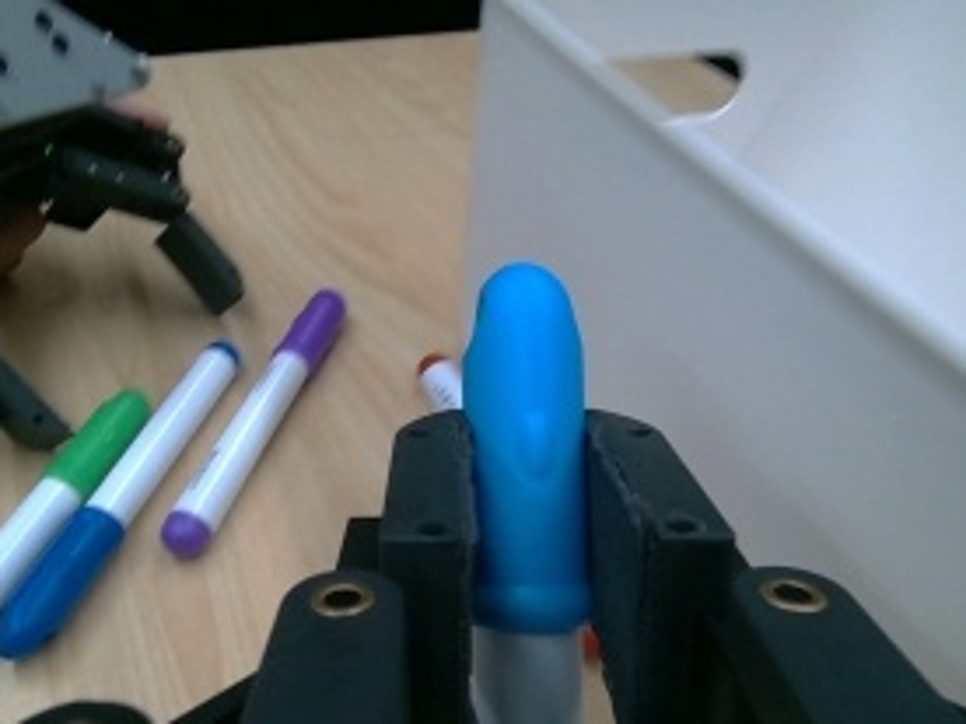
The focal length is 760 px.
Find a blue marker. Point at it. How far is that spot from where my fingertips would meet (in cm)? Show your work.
Where the fingertips would meet: pixel (521, 464), depth ≈ 11.2 cm
Blue marker: pixel (50, 589), depth ≈ 21.1 cm
Forward = object depth - fingertip depth = 21.1 - 11.2 = 9.9 cm
Right of the fingertips ≈ -12.3 cm
Down from the fingertips ≈ 4.1 cm
Distance = √(forward² + right² + down²) = √(9.9² + (-12.3)² + 4.1²) = 16.3 cm
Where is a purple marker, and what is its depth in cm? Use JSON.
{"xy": [201, 508], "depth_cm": 23.6}
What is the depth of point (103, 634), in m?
0.219
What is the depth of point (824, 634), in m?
0.065
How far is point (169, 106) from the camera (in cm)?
45.7
